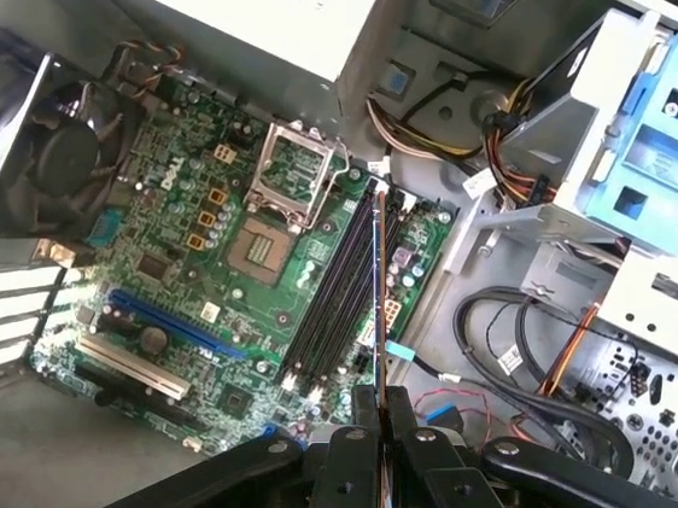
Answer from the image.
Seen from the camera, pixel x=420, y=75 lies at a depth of 35 centimetres.
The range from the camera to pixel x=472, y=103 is 35 centimetres.
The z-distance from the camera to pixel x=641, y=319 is 20 centimetres.
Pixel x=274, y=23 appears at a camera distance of 21 centimetres.
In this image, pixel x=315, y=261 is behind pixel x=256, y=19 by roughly 14 centimetres.
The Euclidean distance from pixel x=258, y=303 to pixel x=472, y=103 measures 22 centimetres.
